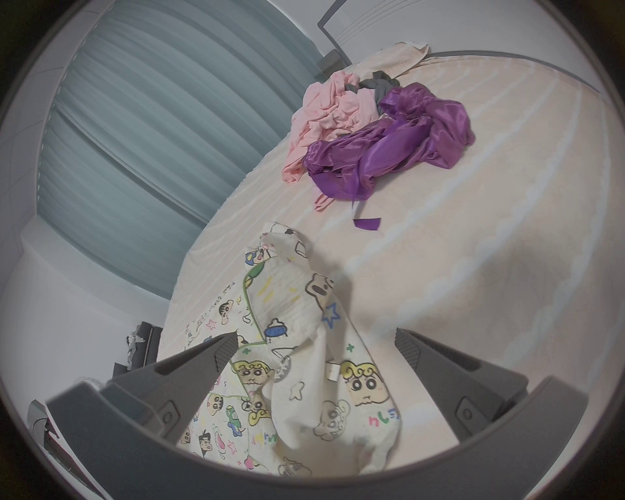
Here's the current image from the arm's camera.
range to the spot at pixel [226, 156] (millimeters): 1150
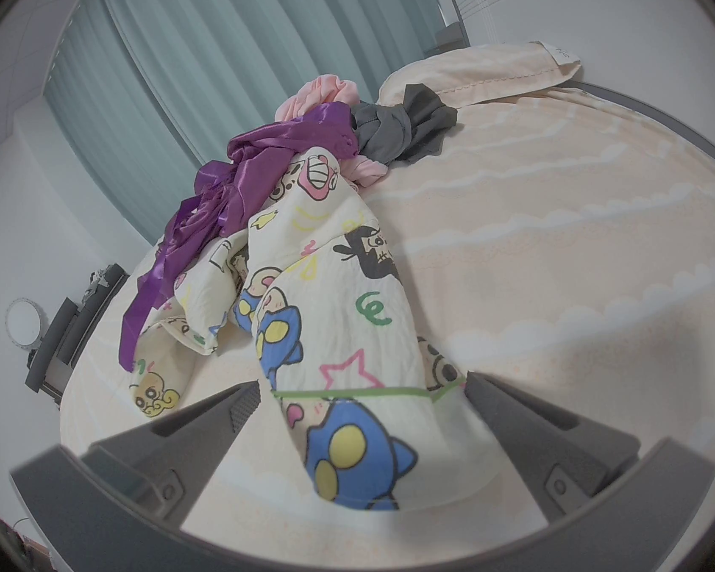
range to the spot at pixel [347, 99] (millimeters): 234
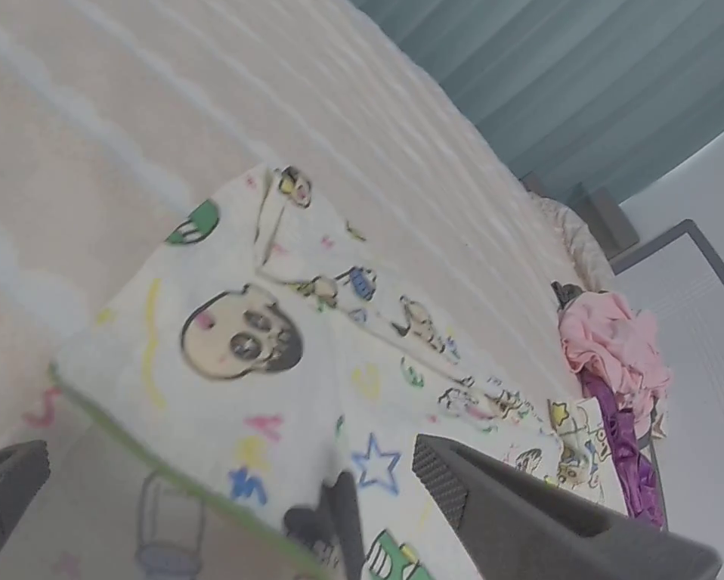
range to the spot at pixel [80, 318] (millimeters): 96
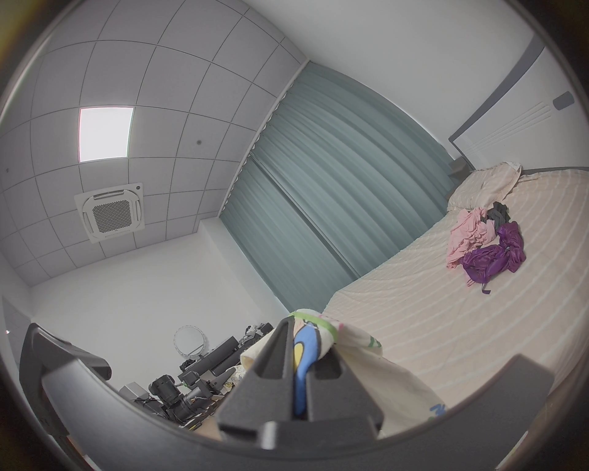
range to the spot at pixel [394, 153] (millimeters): 1387
